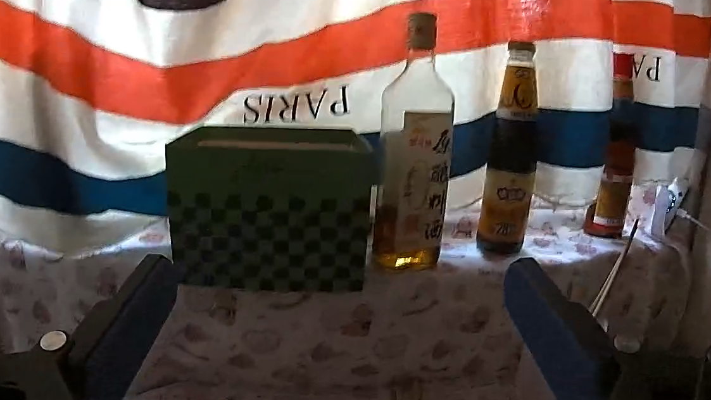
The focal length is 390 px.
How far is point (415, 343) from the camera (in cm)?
37.2
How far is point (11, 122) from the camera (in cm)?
29.8
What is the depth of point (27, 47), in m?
0.300
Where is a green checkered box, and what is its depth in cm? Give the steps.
Location: (267, 209)
Edges: (167, 206), (369, 211)
Apparent size = √((369 - 167)² + (211 - 206)²) = 202 px
Actual size ≈ 17.3 cm
Distance from the camera = focal length × actual size / apparent size = 390 × 17.3 / 202 = 33.4 cm
